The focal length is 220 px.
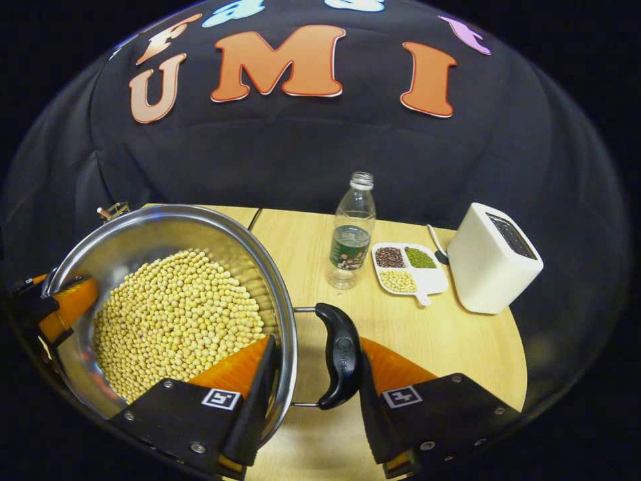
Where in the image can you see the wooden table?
[453, 341]

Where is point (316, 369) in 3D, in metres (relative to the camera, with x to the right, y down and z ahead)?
(-0.002, 0.178, 0.215)

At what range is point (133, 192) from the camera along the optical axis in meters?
0.517

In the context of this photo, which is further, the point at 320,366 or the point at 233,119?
the point at 233,119

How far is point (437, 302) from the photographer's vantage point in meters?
0.309

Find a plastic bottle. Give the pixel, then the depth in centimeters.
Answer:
(350, 234), 24.5 centimeters

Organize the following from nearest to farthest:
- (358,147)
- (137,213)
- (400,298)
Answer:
(137,213)
(400,298)
(358,147)

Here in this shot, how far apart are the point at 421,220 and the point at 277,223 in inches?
16.31

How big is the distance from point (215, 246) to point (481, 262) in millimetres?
371

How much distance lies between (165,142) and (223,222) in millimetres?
547

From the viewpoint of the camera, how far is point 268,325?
0.142 m

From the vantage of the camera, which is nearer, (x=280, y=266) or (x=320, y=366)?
(x=320, y=366)

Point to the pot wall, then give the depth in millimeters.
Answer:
(147, 241), 162 millimeters

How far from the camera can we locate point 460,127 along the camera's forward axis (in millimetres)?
374

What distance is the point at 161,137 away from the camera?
41.0cm

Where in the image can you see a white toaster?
(495, 258)

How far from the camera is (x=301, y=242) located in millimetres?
415

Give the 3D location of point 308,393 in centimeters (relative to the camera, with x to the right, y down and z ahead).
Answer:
(-1.0, 20.1, 18.7)

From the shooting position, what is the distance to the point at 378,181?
1.663 ft

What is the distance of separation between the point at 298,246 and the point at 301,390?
0.286 m

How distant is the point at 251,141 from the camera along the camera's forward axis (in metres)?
0.439
